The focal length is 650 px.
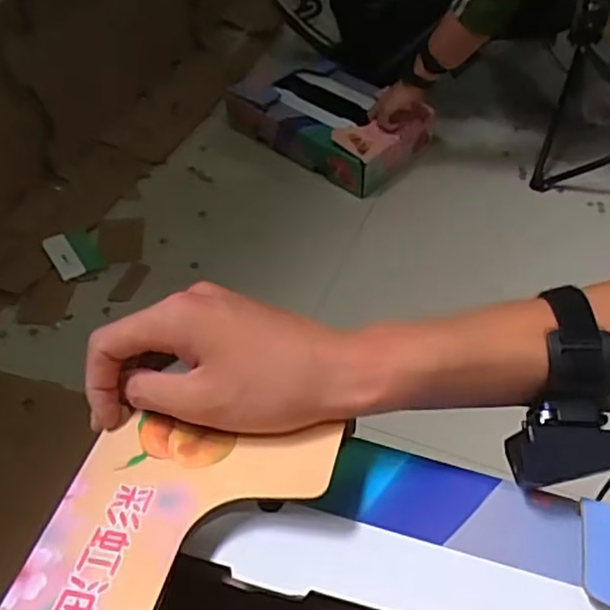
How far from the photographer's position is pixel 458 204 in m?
1.374

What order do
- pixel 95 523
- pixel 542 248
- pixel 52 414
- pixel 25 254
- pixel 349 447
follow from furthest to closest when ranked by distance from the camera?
pixel 542 248
pixel 25 254
pixel 52 414
pixel 349 447
pixel 95 523

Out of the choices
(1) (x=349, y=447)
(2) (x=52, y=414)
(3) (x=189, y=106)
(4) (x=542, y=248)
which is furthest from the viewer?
(3) (x=189, y=106)

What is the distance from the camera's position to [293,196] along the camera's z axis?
1325mm

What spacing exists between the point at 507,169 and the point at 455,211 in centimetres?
16.1

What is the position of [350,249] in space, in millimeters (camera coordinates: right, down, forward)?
(96, -115, 1328)

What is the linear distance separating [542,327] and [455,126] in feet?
4.034

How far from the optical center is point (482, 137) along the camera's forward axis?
1460mm

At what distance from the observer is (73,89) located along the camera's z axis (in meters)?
1.369

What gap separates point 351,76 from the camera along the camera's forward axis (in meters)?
1.472

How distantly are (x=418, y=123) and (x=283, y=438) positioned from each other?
1.175 m

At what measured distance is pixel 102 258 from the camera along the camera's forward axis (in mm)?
1225

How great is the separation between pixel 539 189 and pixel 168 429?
1214 mm

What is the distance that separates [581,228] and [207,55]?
3.223 ft

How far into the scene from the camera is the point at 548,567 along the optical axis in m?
0.337

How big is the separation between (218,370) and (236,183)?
41.92 inches

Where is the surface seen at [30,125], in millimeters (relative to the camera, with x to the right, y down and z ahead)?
(-520, -343, 1283)

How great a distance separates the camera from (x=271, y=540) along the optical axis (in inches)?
13.12

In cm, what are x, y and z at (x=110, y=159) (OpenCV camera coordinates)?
(-40.0, -30.3, 138.4)

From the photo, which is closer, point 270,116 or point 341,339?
point 341,339

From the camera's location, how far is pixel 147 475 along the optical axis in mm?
340

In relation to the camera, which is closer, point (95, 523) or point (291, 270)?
point (95, 523)

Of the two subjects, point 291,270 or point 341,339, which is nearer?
point 341,339
